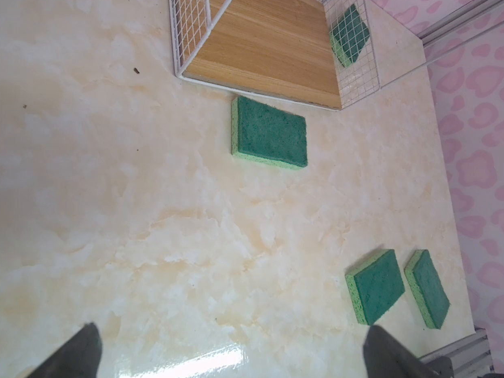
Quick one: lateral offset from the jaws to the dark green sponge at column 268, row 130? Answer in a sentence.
The off-center distance of the dark green sponge at column 268, row 130 from the gripper centerline is 4.7 centimeters right.
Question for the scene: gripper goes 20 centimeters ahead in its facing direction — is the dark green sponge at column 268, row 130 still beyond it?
Yes
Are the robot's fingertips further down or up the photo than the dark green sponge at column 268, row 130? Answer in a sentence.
In the photo, the robot's fingertips appear further down.
